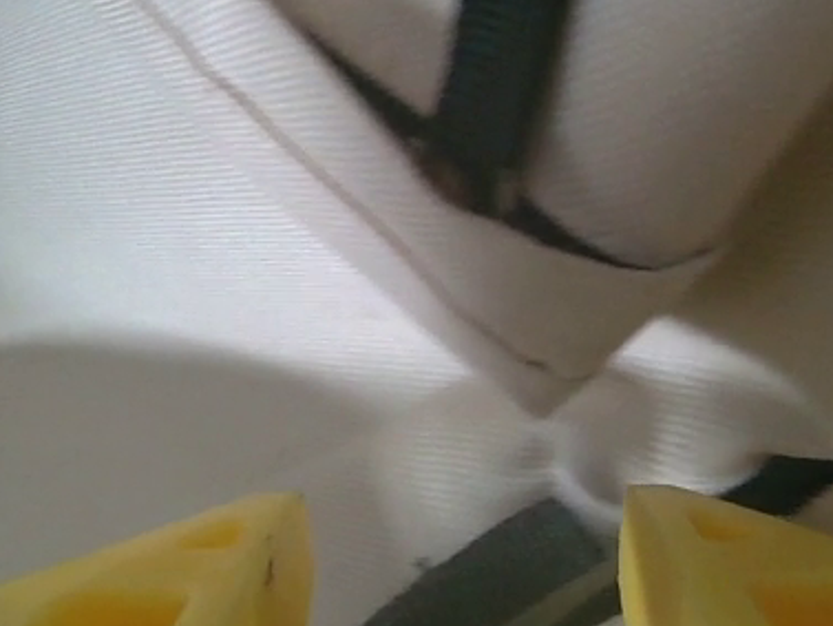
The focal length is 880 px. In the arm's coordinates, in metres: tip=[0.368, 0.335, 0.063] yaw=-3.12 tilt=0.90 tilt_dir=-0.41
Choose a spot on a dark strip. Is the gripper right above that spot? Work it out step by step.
Dark strip: at (469, 613)
Spot straight below the gripper: (606, 471)
Offset right in the image ≈ -0.014 m
Offset up in the image ≈ -0.021 m
Image right, in the arm's axes = (cos(yaw), sin(yaw)) = (cos(-3.12), sin(-3.12)) = (-1.000, -0.022)
Image up, in the arm's axes = (-sin(yaw), cos(yaw)) = (0.022, -1.000)
Move = offset right · image right + offset up · image up = -0.014 · (-1.000, -0.022) + (-0.021) · (0.022, -1.000) = (0.014, 0.021) m
Goal = tip + move = (0.368, 0.335) + (0.014, 0.021) = (0.382, 0.356) m
Distance to move = √(0.014² + 0.021²) = 0.025 m
Lined up (within 0.02 m)? 0.025 ≥ 0.02, so no
